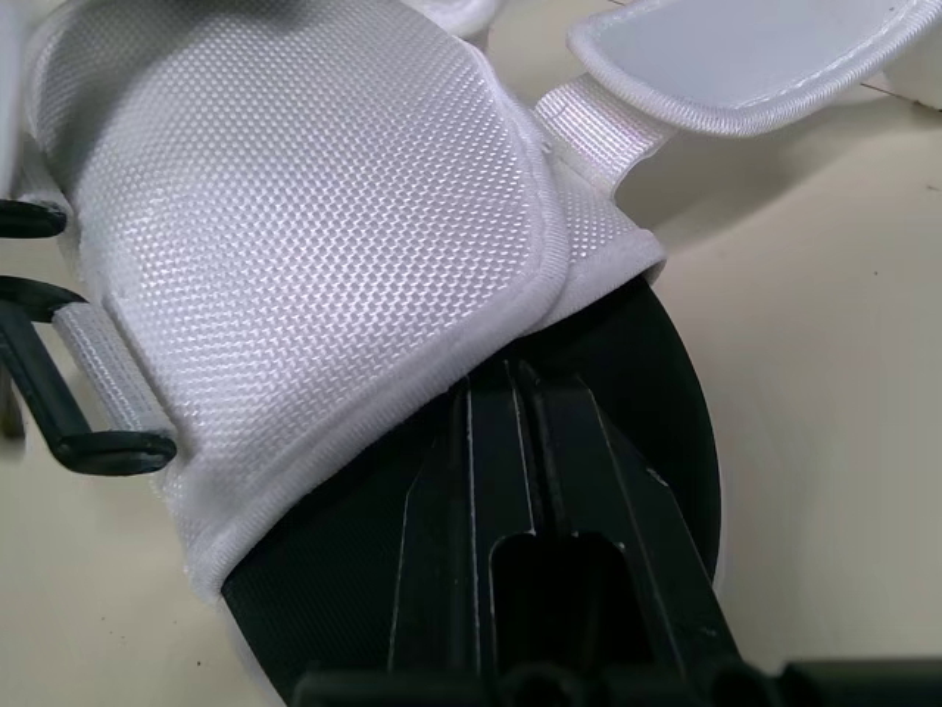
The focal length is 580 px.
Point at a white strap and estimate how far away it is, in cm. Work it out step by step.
Location: (604, 136)
Endpoints: (552, 91), (637, 159)
Size in the image = √((637 - 552)² + (159 - 91)²) = 109 px
Real size ≈ 2.1 cm
Distance = focal length × real size / size in the image = 580 × 2.1 / 109 = 11.2 cm
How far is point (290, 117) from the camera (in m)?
0.095
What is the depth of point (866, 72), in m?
0.120
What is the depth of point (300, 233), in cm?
8.8
